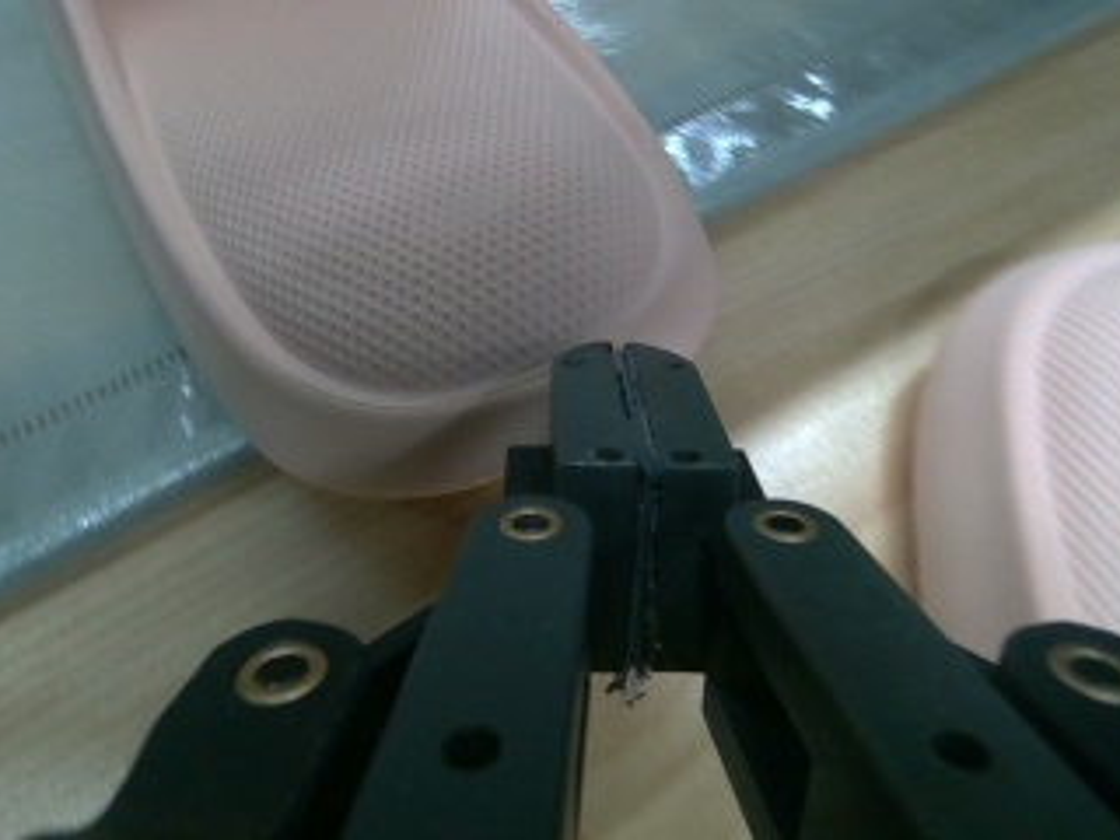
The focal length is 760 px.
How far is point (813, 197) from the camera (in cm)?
17.3
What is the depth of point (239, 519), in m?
0.134
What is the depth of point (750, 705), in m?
0.075
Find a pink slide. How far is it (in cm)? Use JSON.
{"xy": [386, 229], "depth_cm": 12.1}
